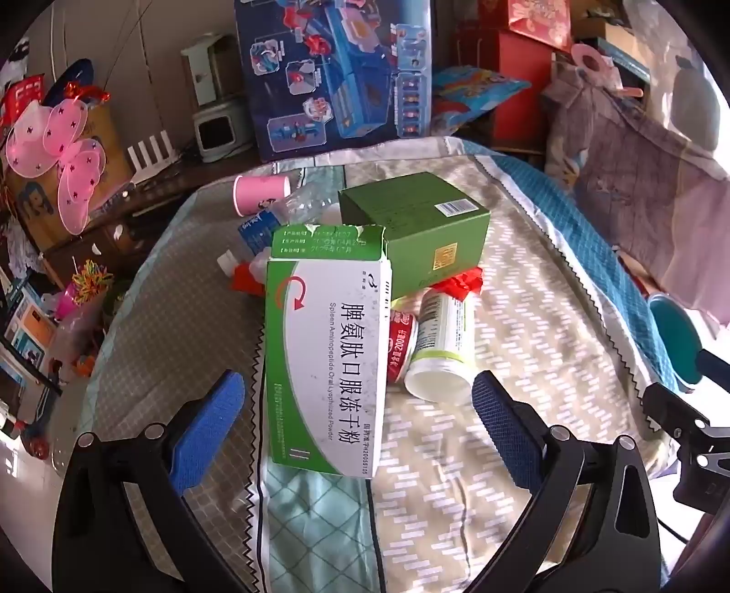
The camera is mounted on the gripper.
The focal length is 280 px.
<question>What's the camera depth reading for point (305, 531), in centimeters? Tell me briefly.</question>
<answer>Depth: 14.0 cm.</answer>
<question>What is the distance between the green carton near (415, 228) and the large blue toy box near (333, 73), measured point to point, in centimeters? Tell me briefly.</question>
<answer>Straight line: 51.1 cm.</answer>
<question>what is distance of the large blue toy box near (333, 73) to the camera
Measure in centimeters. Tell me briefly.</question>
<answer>Looks like 45.6 cm.</answer>
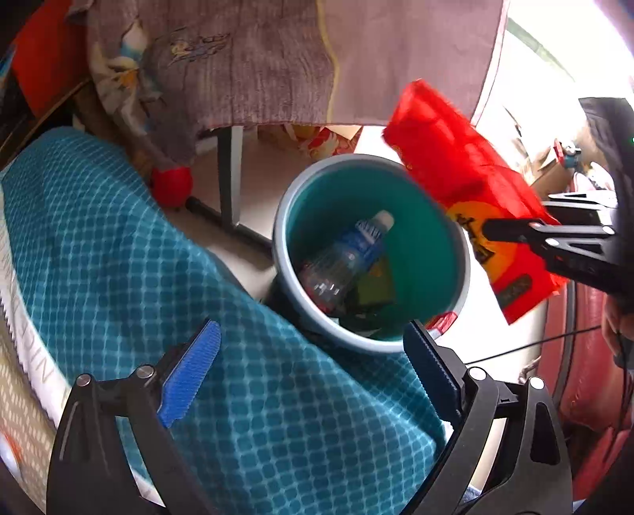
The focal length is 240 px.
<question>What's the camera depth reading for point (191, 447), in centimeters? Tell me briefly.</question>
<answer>Depth: 10.1 cm.</answer>
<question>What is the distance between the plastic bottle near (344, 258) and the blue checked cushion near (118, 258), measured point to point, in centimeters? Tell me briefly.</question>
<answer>Straight line: 26.0 cm.</answer>
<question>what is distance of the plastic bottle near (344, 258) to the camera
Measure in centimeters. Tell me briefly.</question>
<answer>Looks like 32.0 cm.</answer>
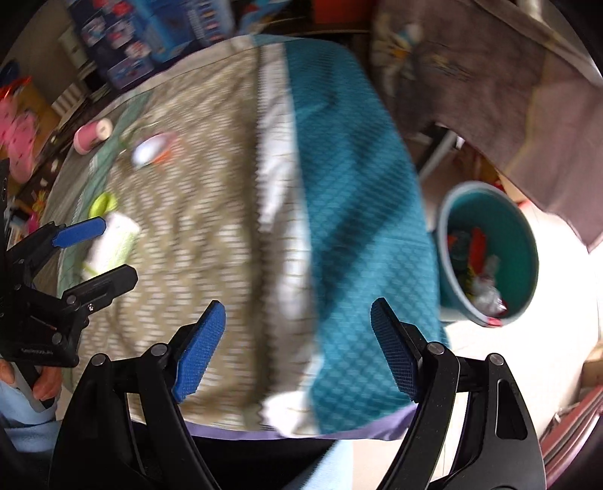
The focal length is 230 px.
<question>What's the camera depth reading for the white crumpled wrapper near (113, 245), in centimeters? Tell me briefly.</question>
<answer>Depth: 21.3 cm.</answer>
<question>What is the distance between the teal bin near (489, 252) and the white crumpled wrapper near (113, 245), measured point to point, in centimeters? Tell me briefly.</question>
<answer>Straight line: 60.9 cm.</answer>
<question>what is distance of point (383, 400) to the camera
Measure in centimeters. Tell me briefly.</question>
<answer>Looks like 15.9 cm.</answer>
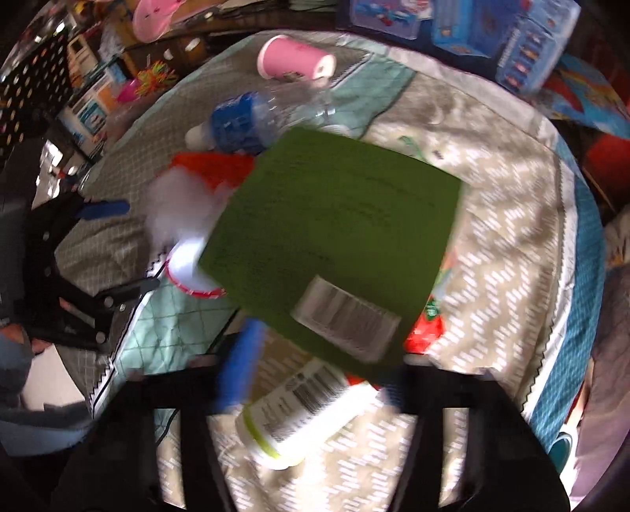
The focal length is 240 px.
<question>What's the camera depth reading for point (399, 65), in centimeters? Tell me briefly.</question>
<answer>Depth: 28.8 cm.</answer>
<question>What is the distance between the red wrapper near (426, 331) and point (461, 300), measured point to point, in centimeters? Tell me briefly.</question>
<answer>Straight line: 6.3 cm.</answer>
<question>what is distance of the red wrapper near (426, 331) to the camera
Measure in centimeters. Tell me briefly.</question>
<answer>Looks like 14.6 cm.</answer>
